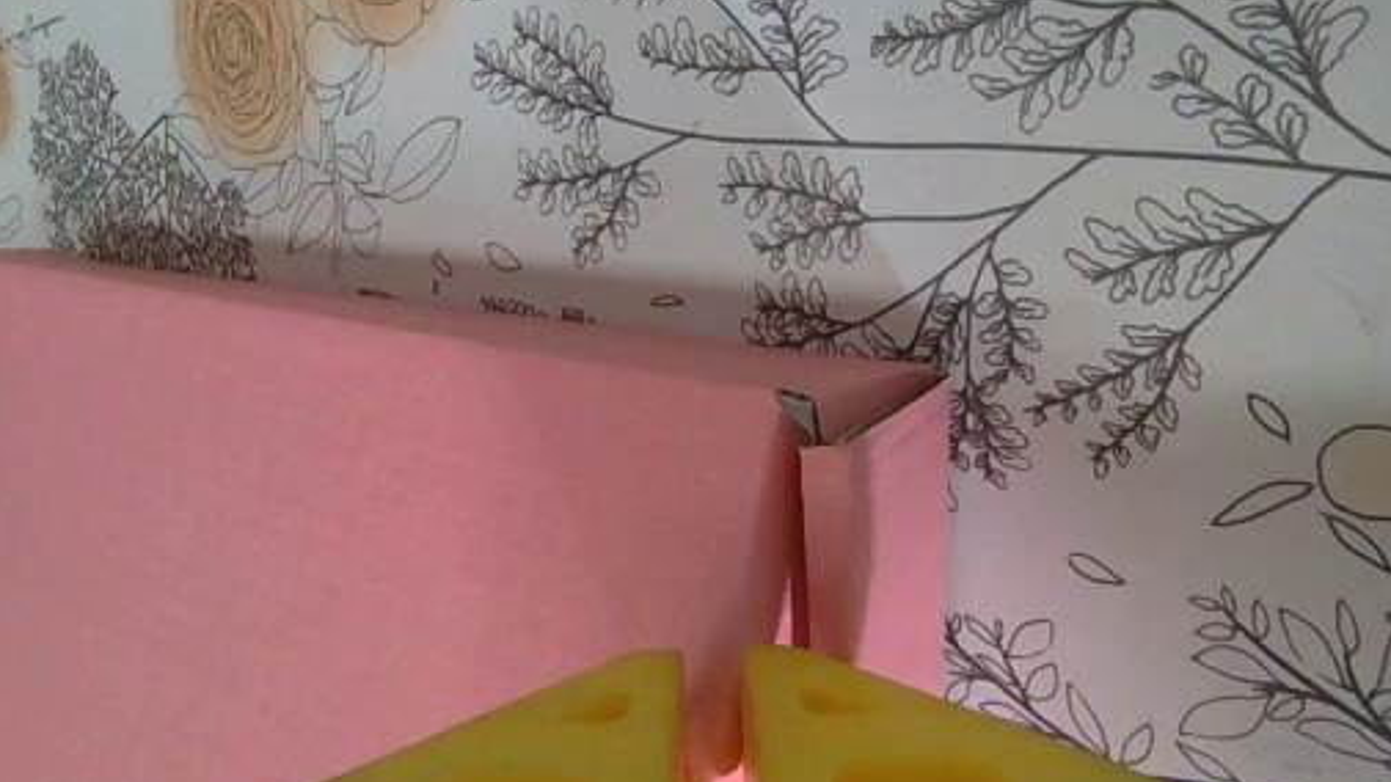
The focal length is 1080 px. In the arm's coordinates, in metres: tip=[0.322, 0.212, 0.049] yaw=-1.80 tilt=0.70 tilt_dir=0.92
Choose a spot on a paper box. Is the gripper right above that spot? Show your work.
Paper box: at (367, 571)
Where the gripper would land: (894, 569)
Offset right in the picture ≈ -0.049 m
Offset up in the picture ≈ 0.000 m
Picture right, in the arm's axes = (cos(yaw), sin(yaw)) = (cos(-1.80), sin(-1.80)) = (-0.227, -0.974)
Picture up, in the arm's axes = (-sin(yaw), cos(yaw)) = (0.974, -0.227)
Move = offset right · picture right + offset up · picture up = -0.049 · (-0.227, -0.974) + 0.000 · (0.974, -0.227) = (0.011, 0.048) m
New position = tip + move = (0.322, 0.212) + (0.011, 0.048) = (0.333, 0.260) m
Distance to move = √(0.011² + 0.048²) = 0.049 m
Lined up (within 0.02 m)? 0.049 ≥ 0.02, so no
